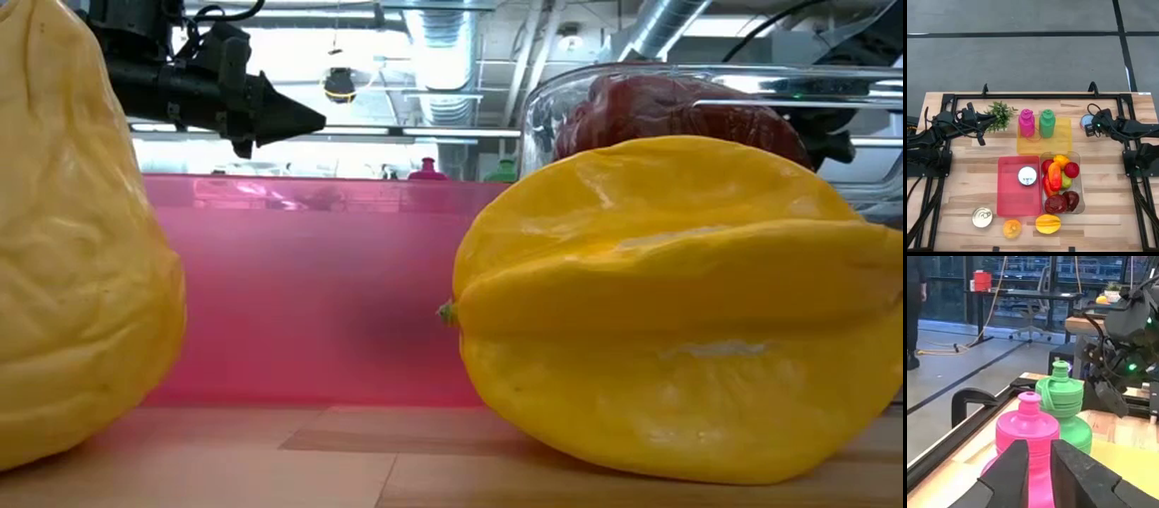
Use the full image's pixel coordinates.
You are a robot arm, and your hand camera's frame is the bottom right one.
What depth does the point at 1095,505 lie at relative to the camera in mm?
64

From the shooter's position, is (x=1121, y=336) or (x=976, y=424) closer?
(x=1121, y=336)

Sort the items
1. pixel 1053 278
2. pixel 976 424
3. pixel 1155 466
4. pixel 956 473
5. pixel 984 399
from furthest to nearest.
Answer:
pixel 1053 278, pixel 984 399, pixel 976 424, pixel 956 473, pixel 1155 466

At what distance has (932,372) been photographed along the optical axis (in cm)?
366.1

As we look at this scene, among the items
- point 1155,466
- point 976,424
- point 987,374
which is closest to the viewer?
point 1155,466

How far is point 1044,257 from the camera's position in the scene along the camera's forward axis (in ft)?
15.219

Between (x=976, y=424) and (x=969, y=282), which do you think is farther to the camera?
(x=969, y=282)

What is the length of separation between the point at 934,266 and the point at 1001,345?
1.744 m

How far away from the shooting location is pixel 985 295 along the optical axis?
4.696m

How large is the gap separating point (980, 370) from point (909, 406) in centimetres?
115.3

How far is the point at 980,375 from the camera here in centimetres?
354.4

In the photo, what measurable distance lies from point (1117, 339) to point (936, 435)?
2.046 metres

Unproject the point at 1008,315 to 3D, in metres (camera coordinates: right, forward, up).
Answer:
(-0.393, 4.998, 1.022)

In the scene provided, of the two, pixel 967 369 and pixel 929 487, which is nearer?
pixel 929 487

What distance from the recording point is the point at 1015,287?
15.874ft

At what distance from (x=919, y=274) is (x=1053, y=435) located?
3.605 metres

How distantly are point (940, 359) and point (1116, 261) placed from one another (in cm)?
266.4

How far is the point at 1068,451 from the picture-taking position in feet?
0.307

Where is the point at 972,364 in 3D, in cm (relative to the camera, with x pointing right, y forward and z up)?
(-76.4, 400.2, 22.2)

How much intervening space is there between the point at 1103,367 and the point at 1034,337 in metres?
4.461

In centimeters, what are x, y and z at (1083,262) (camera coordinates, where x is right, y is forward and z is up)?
(68.2, 452.1, 162.8)

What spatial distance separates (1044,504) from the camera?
224 millimetres

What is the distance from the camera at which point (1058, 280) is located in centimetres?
467.5
